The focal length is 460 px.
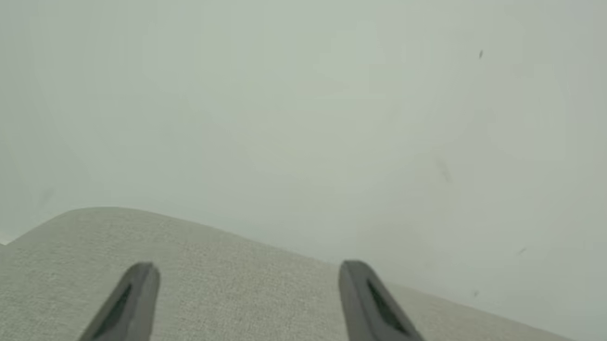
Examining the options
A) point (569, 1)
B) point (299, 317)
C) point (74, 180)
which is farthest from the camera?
point (74, 180)

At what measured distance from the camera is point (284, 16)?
658mm

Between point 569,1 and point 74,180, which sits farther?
point 74,180

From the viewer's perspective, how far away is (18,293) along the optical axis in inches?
11.85

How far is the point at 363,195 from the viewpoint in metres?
0.732

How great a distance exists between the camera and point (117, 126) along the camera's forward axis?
0.716m

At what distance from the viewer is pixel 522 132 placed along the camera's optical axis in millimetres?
693

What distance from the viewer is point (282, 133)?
2.322ft

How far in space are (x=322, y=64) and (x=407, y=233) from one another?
0.962 feet

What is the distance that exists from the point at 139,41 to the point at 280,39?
211 mm

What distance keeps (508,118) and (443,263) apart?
0.785 feet

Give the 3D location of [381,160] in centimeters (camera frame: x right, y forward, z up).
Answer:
(11.3, 71.4, 1.4)

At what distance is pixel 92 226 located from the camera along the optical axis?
427 mm

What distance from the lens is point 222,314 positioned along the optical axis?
1.089ft

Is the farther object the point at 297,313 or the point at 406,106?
the point at 406,106

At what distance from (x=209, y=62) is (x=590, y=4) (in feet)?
1.646

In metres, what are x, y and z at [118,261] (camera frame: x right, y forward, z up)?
(-0.157, 0.368, -0.077)

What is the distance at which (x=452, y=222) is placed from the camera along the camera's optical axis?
73.8 centimetres

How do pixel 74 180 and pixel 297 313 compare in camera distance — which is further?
pixel 74 180

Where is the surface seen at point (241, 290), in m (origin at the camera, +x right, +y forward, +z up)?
(-0.052, 0.371, -0.099)

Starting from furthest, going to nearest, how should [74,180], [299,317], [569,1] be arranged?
[74,180], [569,1], [299,317]

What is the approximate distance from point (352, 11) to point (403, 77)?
0.114 meters

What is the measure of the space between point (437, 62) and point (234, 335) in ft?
1.632
